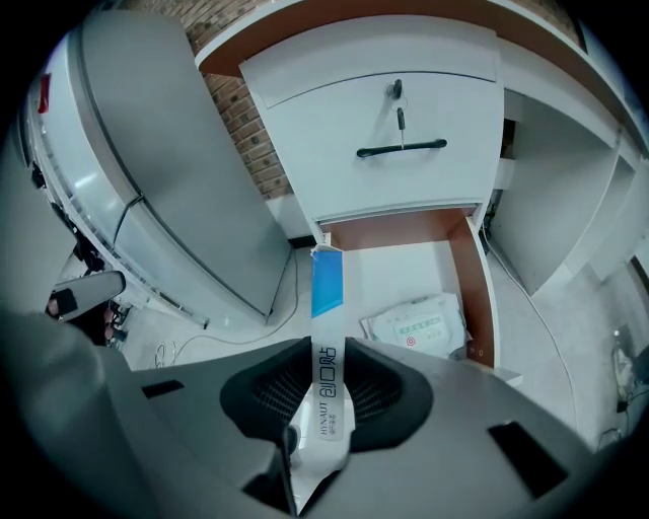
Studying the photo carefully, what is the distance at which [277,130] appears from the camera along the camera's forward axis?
172 millimetres

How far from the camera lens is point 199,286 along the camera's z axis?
0.403m

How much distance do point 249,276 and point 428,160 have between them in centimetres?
70.4

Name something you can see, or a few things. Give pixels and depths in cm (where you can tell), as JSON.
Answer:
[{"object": "open drawer", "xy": [475, 293]}, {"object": "box", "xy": [326, 293], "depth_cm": 10.1}, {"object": "black handle", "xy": [401, 148], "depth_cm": 15.5}]

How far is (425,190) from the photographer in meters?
0.210

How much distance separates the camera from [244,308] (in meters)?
0.562

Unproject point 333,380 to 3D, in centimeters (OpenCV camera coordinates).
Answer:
(0.2, 8.4, 9.1)

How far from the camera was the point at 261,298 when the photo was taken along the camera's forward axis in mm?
675

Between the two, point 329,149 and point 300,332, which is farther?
point 300,332

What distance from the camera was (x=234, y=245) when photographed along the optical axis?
1.852ft

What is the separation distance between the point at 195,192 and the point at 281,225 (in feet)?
1.915

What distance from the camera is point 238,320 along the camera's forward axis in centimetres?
64.9

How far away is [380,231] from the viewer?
0.315 m

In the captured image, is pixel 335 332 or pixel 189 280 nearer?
pixel 335 332

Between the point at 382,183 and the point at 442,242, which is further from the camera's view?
the point at 442,242

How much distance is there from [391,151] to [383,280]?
262 millimetres

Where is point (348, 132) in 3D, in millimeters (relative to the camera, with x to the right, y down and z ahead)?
(25, -172, 167)

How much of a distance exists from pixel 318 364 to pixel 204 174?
0.686 metres
